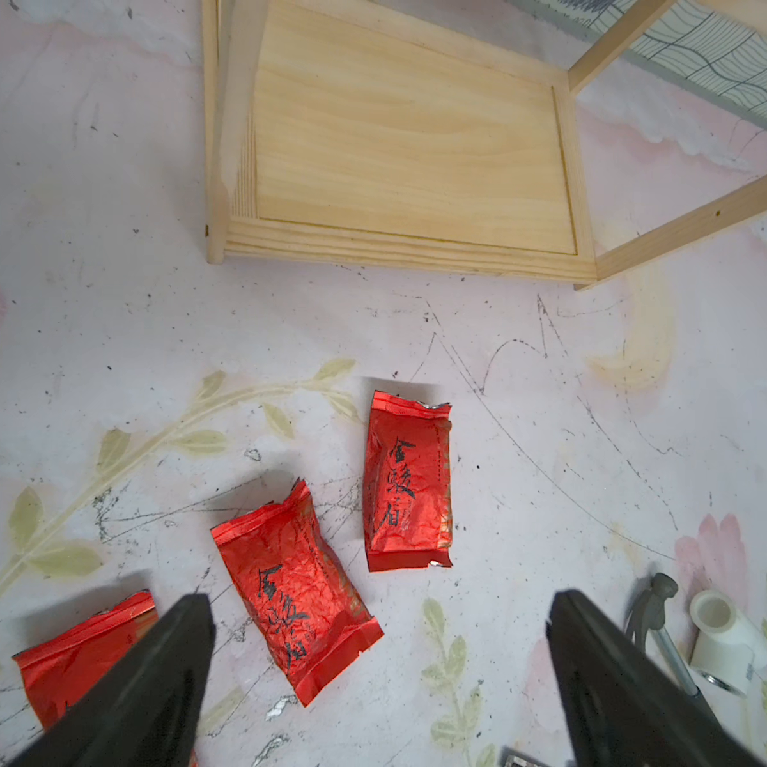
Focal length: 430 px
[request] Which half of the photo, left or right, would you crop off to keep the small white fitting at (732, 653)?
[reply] left
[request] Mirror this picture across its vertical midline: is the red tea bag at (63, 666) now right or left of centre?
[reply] right
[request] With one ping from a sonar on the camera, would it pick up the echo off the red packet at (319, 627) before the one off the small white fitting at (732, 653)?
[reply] yes
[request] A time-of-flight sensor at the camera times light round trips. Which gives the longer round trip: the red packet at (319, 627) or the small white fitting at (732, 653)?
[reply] the small white fitting
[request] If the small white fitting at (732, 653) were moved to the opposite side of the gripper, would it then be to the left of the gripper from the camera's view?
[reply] yes
